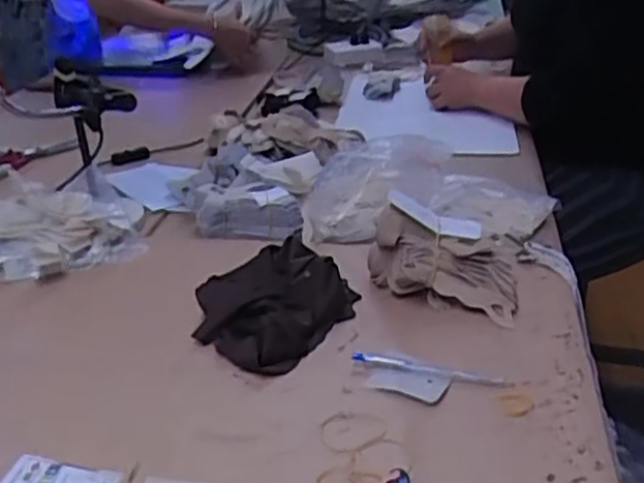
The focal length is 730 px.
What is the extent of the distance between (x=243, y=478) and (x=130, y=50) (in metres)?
1.452

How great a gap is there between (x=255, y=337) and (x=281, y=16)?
4.862 feet

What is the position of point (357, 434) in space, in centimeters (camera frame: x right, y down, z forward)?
(2.8, 15.2, 57.7)

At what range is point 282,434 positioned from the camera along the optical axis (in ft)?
1.897

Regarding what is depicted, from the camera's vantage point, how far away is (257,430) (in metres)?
0.581

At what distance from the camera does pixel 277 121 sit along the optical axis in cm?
119.4

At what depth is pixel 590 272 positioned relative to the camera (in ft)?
4.075

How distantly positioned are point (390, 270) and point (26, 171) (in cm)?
71.5

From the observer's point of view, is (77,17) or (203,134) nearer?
(203,134)

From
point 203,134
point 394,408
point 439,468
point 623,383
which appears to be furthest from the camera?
point 623,383

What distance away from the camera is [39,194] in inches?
34.36

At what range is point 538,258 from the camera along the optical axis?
78.3cm

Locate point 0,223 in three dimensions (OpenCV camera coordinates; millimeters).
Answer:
(-376, -21, 857)

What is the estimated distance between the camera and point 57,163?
1.194 metres

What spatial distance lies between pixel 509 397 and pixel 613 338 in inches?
62.42

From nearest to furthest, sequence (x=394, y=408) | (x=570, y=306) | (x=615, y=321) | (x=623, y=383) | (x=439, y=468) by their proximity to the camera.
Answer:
(x=439, y=468) < (x=394, y=408) < (x=570, y=306) < (x=623, y=383) < (x=615, y=321)

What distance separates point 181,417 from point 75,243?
0.299 m

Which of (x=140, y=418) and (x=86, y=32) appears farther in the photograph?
(x=86, y=32)

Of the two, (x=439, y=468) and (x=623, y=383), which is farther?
(x=623, y=383)

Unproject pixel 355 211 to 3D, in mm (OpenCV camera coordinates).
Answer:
(42, -38, 915)

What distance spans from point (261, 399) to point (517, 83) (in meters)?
0.944

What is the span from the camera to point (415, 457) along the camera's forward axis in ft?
1.809

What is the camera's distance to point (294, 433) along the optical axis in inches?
22.78
